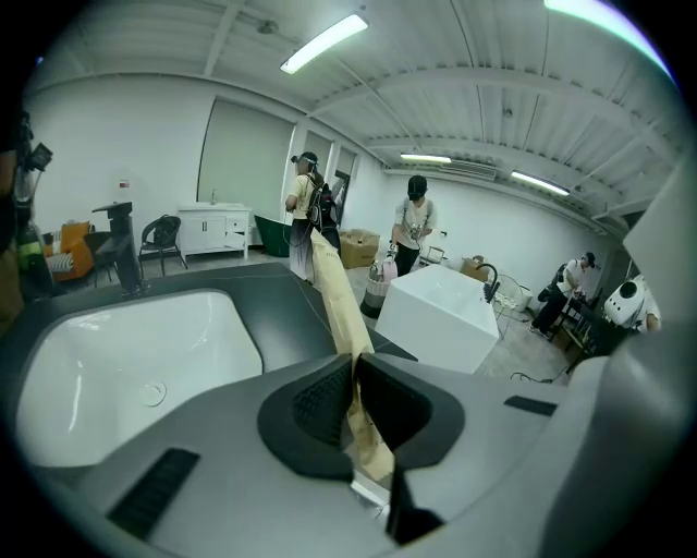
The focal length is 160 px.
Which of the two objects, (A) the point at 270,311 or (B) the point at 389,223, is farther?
(B) the point at 389,223

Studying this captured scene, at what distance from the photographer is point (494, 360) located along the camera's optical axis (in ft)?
4.37

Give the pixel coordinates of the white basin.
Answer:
[119, 359]

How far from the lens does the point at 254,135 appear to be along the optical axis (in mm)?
2098

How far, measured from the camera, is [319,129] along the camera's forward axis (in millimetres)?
2795

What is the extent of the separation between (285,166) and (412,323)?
137.21 inches

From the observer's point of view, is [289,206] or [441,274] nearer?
[289,206]

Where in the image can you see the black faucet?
(124, 245)

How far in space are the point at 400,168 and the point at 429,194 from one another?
1.31m

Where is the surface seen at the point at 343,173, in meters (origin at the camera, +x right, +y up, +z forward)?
(-0.177, 2.746, 4.003)

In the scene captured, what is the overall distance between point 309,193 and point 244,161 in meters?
1.91

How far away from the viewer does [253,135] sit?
6.836 feet

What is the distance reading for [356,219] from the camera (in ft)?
15.83

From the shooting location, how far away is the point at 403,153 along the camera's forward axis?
3.23 m

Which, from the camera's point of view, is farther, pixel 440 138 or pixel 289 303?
pixel 440 138

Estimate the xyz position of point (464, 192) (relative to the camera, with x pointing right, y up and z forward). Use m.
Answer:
(3.072, 2.253, 3.626)

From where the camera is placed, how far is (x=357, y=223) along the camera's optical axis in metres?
4.95

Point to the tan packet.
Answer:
[333, 287]

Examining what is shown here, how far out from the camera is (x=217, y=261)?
6.817ft

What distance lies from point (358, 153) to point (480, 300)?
4.49 meters
